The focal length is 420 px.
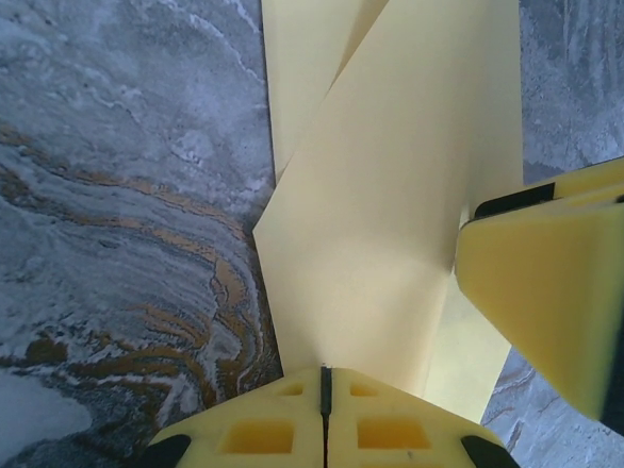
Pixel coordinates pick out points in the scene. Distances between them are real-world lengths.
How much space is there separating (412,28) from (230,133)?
0.057m

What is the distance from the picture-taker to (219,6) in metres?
0.077

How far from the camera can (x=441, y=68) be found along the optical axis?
110 mm

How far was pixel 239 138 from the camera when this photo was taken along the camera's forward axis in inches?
3.20

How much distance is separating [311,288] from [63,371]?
0.048 metres

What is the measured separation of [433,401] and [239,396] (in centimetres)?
6.6

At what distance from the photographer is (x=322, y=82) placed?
0.090 m

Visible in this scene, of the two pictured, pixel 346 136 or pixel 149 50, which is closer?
pixel 149 50

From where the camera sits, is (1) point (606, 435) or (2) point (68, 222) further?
(1) point (606, 435)

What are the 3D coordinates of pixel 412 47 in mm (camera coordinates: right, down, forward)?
(25, -47, 104)

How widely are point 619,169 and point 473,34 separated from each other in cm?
5.5

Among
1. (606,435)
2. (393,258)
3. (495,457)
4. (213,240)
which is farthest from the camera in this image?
(606,435)

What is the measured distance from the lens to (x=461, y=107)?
4.56 inches

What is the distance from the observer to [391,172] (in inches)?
4.02

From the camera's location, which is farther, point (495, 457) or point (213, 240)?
point (213, 240)

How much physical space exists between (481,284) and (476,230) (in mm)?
11

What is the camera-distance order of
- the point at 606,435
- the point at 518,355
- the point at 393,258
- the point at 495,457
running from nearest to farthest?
the point at 495,457 → the point at 393,258 → the point at 518,355 → the point at 606,435

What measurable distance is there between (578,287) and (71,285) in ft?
0.263

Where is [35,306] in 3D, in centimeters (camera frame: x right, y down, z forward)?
(-4.3, 1.1, 6.5)

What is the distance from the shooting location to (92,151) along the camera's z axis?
0.068 meters

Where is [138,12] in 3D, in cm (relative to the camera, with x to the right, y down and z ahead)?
(-2.9, -3.7, 7.0)

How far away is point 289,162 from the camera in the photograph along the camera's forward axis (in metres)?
0.087

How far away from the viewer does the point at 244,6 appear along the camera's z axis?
0.263 ft
